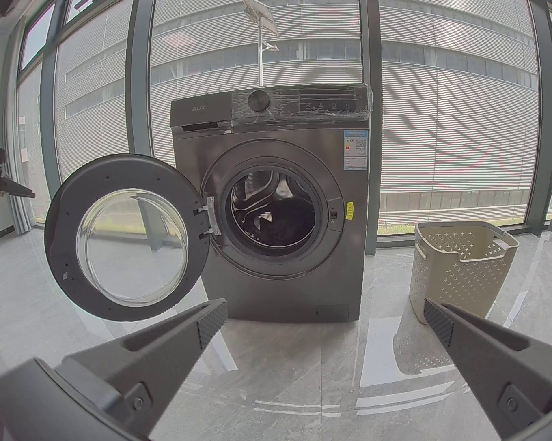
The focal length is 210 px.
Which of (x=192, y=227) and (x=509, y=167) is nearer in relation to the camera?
(x=192, y=227)

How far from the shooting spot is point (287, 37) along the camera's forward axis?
943mm

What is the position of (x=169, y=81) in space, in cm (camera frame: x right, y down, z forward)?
(-74.8, -88.1, 117.9)

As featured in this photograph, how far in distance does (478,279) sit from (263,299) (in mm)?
786

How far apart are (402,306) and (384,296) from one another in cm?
9.8

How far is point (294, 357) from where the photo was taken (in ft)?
2.21

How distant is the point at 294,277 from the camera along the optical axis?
2.352ft

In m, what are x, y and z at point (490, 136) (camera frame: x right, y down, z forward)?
(1.355, -0.513, 0.844)

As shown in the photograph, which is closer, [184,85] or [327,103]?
[327,103]

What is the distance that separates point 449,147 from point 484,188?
0.44 meters

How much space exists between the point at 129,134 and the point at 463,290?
1.93 meters

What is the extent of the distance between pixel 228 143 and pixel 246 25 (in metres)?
1.00

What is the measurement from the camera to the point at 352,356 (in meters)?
0.63

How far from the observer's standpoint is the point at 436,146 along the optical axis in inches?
37.82

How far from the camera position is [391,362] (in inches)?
22.46

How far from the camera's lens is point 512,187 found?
92.7cm

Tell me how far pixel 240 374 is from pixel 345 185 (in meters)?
0.69

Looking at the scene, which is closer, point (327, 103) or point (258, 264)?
point (327, 103)

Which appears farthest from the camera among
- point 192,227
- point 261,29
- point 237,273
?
point 261,29

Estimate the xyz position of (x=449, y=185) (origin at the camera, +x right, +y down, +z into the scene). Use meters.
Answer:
(1.083, -0.198, 1.039)

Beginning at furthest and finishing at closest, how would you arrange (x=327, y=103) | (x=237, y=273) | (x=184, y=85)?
(x=184, y=85) → (x=237, y=273) → (x=327, y=103)

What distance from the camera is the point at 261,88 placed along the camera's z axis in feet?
1.67

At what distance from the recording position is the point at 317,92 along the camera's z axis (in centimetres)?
48.1
